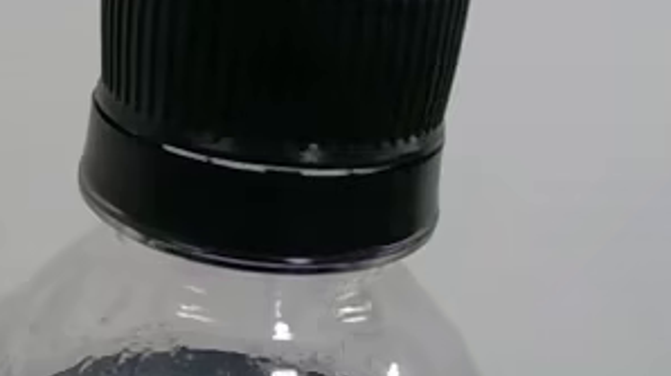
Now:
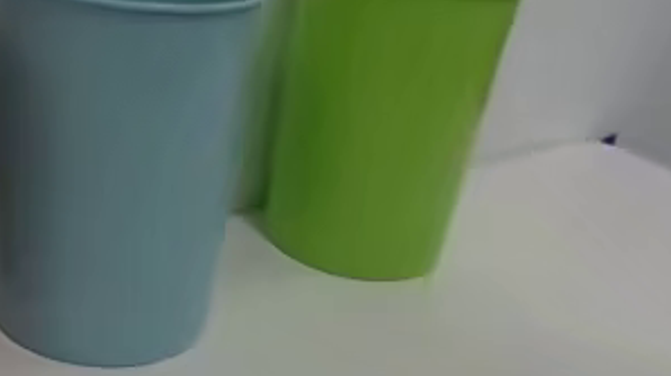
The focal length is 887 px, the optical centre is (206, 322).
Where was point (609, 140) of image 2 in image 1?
out of view
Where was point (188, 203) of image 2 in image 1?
out of view
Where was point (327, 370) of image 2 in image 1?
out of view
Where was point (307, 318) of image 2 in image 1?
out of view
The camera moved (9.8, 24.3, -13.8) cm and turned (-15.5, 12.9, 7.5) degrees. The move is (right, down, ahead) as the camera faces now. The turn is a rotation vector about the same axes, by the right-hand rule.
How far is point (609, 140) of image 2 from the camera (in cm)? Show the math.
Same point in image 1: out of view, so can't triangulate
Depth ≈ 107.0 cm
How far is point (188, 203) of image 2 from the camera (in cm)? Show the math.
Same point in image 1: out of view, so can't triangulate
Depth ≈ 51.6 cm
